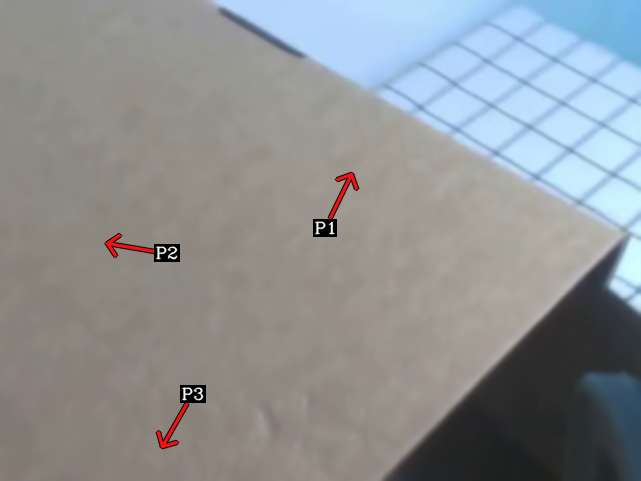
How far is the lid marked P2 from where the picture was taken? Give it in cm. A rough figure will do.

Roughly 35 cm

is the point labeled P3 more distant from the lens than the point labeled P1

No

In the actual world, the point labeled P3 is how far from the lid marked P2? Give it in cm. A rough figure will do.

Roughly 9 cm

